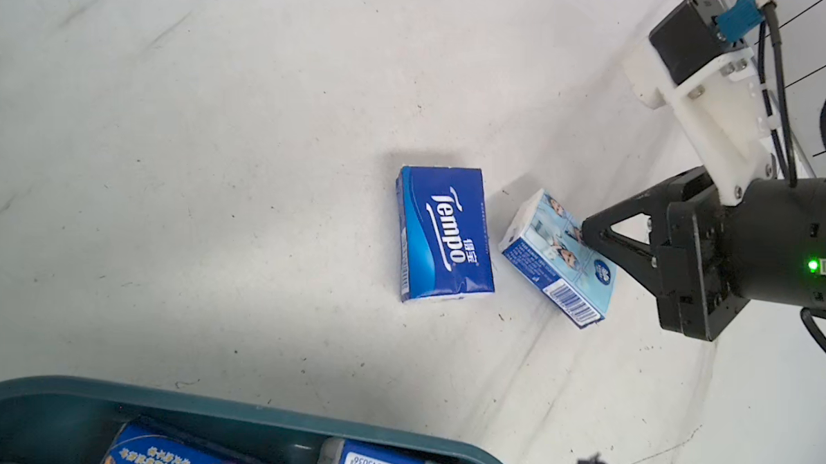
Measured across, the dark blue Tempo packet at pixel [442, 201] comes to 2.0 inches.
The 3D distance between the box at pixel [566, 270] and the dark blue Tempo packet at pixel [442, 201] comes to 3.4 inches.
